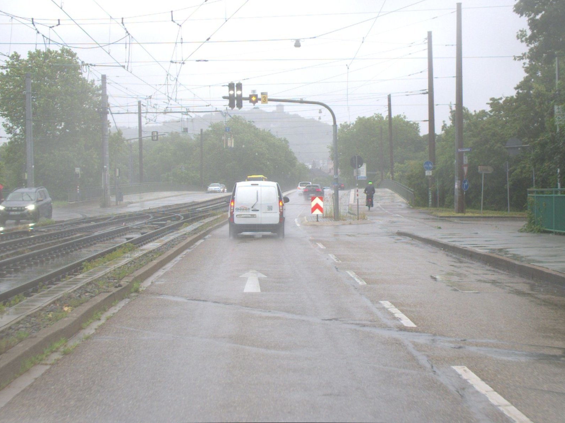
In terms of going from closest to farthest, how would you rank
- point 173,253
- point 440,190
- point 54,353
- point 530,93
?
1. point 54,353
2. point 173,253
3. point 530,93
4. point 440,190

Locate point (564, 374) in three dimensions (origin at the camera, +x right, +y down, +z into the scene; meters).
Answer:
(2.33, 1.34, 10.00)

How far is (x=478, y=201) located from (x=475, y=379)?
6894cm

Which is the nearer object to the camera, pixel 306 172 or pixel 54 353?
pixel 54 353

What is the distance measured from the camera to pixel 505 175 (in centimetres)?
7391

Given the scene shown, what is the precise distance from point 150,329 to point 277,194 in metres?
24.0

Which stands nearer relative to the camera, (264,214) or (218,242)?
(218,242)

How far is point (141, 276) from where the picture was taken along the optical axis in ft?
61.3

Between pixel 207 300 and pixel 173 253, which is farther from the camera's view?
pixel 173 253

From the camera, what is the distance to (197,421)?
8.03m

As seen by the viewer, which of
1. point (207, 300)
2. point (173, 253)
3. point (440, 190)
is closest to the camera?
point (207, 300)

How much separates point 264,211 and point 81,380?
2729cm

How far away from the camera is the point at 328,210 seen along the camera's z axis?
52.2m

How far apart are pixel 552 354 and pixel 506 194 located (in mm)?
64075

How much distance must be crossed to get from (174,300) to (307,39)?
127 ft

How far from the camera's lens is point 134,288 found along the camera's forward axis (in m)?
17.1

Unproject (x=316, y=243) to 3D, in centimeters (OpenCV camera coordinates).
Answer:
(145, 137, 5223)

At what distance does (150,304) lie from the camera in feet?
52.3

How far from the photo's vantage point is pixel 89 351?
1112 cm

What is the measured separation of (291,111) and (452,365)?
137ft

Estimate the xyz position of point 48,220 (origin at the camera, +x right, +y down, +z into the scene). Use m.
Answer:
(-9.07, 0.34, 46.92)

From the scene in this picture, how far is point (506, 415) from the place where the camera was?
8.18 meters

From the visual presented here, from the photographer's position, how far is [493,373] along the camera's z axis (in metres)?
10.0
